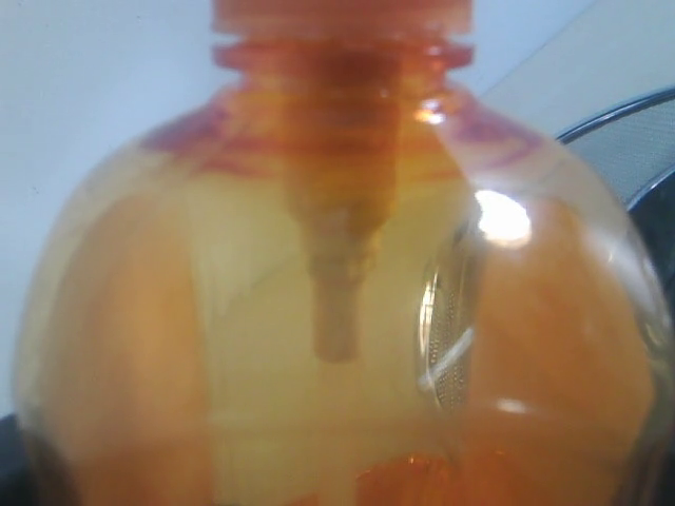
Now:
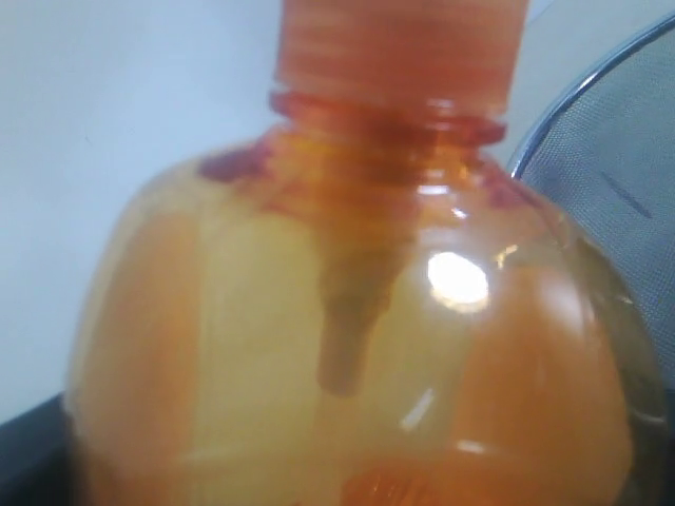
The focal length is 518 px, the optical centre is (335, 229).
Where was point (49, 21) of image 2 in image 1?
[19, 65]
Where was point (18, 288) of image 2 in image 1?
out of view
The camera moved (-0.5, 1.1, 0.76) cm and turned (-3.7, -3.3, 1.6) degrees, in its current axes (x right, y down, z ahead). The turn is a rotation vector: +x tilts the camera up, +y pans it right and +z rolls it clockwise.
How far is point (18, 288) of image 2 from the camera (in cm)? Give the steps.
In image 1: out of view, so can't triangulate
Depth by eye ≈ 40.9 cm
